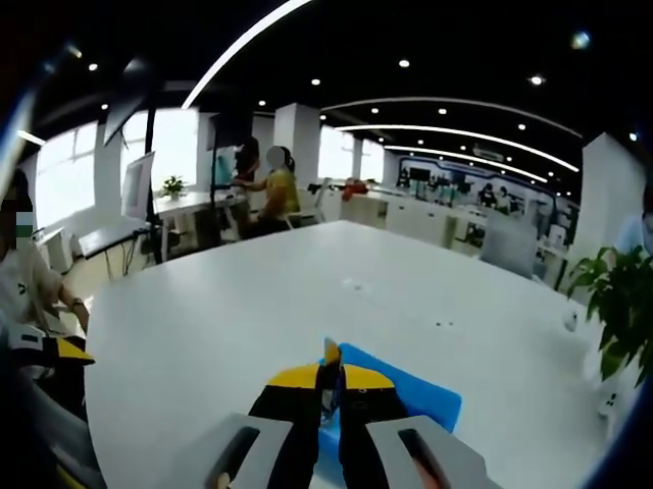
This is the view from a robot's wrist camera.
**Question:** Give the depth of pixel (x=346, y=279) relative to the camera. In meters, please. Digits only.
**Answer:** 0.53

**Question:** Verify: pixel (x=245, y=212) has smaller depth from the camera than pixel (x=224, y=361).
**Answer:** No.

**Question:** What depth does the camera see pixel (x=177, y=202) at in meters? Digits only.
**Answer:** 1.95

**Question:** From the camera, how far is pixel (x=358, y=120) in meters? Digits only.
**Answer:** 4.49

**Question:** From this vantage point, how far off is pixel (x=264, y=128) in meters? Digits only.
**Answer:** 4.09

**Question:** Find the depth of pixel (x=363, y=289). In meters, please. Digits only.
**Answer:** 0.49

